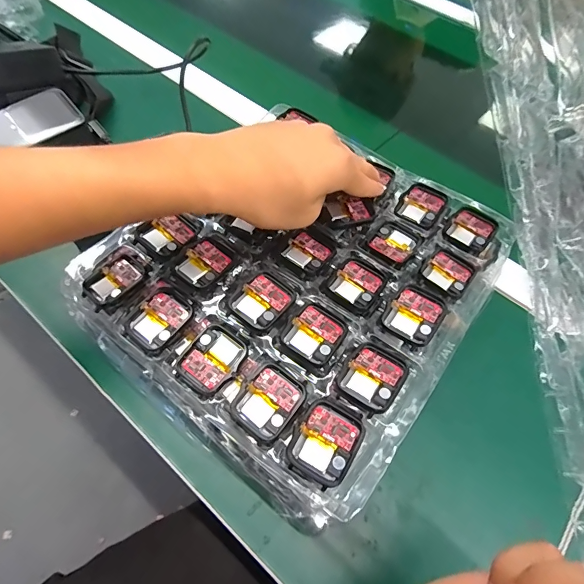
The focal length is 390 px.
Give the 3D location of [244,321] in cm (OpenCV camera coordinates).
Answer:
(-3.4, 2.1, 27.8)

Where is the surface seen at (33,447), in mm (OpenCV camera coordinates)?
(-592, 358, 904)

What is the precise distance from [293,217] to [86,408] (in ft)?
2.96

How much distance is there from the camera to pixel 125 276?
299 mm

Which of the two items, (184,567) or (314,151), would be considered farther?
(184,567)

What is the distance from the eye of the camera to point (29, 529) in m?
0.82

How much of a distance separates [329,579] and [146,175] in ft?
0.91

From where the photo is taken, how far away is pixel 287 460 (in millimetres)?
238

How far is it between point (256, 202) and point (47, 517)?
92.0 cm

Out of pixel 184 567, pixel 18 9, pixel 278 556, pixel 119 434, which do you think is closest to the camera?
pixel 278 556

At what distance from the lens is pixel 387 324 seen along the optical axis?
11.15 inches

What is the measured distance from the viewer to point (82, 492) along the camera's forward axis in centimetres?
84.7

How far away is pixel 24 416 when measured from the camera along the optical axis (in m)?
0.94

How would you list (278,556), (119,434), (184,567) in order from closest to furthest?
(278,556) → (184,567) → (119,434)

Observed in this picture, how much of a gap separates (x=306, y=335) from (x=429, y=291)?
99 mm

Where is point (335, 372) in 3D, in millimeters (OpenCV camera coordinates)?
(29, 53, 260)

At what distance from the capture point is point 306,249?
0.31 meters

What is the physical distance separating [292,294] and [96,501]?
814 millimetres

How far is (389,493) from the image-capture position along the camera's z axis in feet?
0.91

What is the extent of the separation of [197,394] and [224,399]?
0.02m

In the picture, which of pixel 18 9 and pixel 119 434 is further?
pixel 119 434

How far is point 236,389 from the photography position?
259mm
